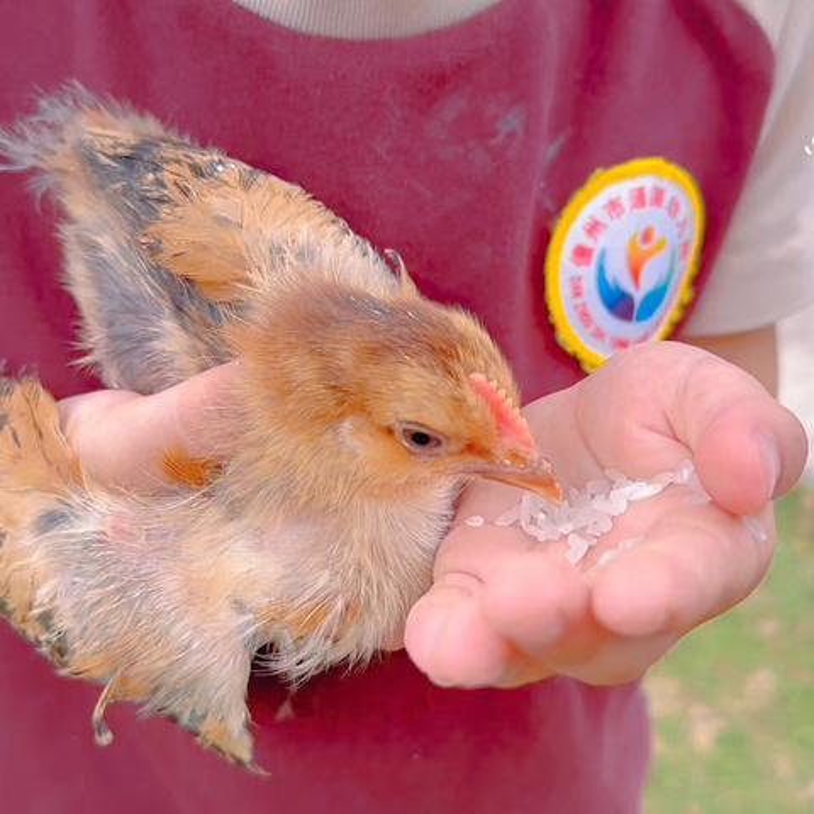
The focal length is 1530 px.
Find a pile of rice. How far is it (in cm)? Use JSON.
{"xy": [599, 509], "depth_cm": 27.5}
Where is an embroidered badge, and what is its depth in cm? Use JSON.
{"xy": [624, 258], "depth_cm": 35.3}
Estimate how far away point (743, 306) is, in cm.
38.9
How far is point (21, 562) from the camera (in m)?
0.308
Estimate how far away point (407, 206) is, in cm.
34.3
